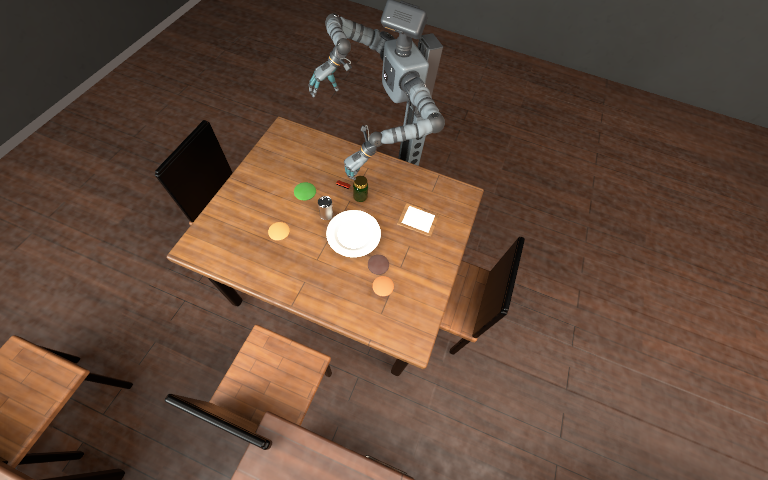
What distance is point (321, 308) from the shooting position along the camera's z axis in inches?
60.35

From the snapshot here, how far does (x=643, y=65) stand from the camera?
3.461 metres

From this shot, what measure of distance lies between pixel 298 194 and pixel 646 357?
2.404 meters

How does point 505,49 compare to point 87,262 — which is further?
point 505,49

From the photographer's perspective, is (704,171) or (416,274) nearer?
(416,274)

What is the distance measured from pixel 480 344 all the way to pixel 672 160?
2.574 meters

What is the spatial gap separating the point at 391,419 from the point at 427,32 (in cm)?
376.6

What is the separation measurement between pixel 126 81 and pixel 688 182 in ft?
16.395

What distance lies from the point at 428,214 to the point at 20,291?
2.557m

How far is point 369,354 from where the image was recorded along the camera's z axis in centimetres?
218.2

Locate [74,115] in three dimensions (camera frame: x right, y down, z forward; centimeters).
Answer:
(-254.3, -102.3, 292.2)

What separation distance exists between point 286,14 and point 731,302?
4721 millimetres

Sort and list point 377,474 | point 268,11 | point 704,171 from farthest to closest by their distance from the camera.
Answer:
point 268,11
point 704,171
point 377,474

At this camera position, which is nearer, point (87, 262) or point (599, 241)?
point (87, 262)

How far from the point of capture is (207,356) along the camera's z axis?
6.916 feet

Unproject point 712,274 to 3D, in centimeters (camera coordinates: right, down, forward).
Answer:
(244.0, 25.6, 264.1)

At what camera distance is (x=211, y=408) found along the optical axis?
4.439 ft

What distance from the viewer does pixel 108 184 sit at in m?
2.628

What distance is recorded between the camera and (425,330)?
1520 mm

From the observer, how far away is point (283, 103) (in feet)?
10.390

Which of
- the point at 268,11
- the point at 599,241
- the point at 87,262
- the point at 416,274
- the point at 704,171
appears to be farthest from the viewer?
the point at 268,11

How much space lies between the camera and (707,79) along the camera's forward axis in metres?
3.357

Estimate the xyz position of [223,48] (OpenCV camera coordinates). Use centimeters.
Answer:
(-156.5, -186.8, 346.8)
